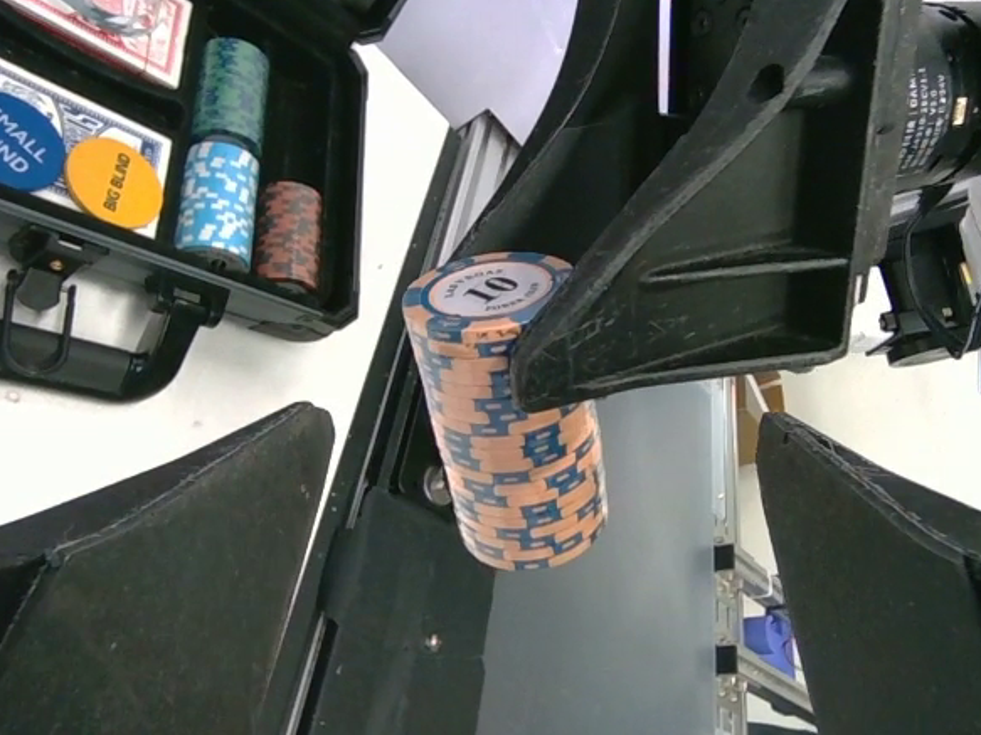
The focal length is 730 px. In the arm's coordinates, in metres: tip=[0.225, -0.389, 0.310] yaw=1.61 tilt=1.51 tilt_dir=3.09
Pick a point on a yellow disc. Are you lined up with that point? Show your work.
Yellow disc: at (110, 175)
Spot straight below the gripper: (497, 436)
Error right in the picture ~ -0.030 m
Error up in the picture ~ 0.197 m
Picture right, in the arm's axes = (cos(yaw), sin(yaw)) = (cos(1.61), sin(1.61)) = (-0.039, 0.999)
Picture up, in the arm's axes = (-sin(yaw), cos(yaw)) = (-0.999, -0.039)
Move = error right * picture right + error up * picture up = -0.030 * (-0.039, 0.999) + 0.197 * (-0.999, -0.039) = (-0.196, -0.038) m
New position = tip + move = (0.225, -0.389) + (-0.196, -0.038) = (0.029, -0.427) m
Length of the move = sqrt((-0.196)**2 + (-0.038)**2) = 0.200 m
Lined up (within 0.02 m)? 0.200 >= 0.02, so no
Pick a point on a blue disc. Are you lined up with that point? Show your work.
Blue disc: at (0, 137)
Spot straight below the gripper: (497, 436)
Error right in the picture ~ -0.075 m
Error up in the picture ~ 0.185 m
Picture right, in the arm's axes = (cos(yaw), sin(yaw)) = (cos(1.61), sin(1.61)) = (-0.039, 0.999)
Picture up, in the arm's axes = (-sin(yaw), cos(yaw)) = (-0.999, -0.039)
Move = error right * picture right + error up * picture up = -0.075 * (-0.039, 0.999) + 0.185 * (-0.999, -0.039) = (-0.182, -0.082) m
New position = tip + move = (0.225, -0.389) + (-0.182, -0.082) = (0.043, -0.471) m
Length of the move = sqrt((-0.182)**2 + (-0.082)**2) = 0.200 m
Lined up (within 0.02 m)? 0.200 >= 0.02, so no
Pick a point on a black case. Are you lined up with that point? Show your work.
Black case: at (278, 2)
Spot straight below the gripper: (497, 436)
Error right in the picture ~ 0.005 m (measured parallel to the ground, though from here the point appears left of the landing spot)
Error up in the picture ~ 0.367 m
Picture right, in the arm's axes = (cos(yaw), sin(yaw)) = (cos(1.61), sin(1.61)) = (-0.039, 0.999)
Picture up, in the arm's axes = (-sin(yaw), cos(yaw)) = (-0.999, -0.039)
Move = error right * picture right + error up * picture up = 0.005 * (-0.039, 0.999) + 0.367 * (-0.999, -0.039) = (-0.367, -0.009) m
New position = tip + move = (0.225, -0.389) + (-0.367, -0.009) = (-0.142, -0.398) m
Length of the move = sqrt((-0.367)**2 + (-0.009)**2) = 0.367 m
Lined up (within 0.02 m)? 0.367 >= 0.02, so no
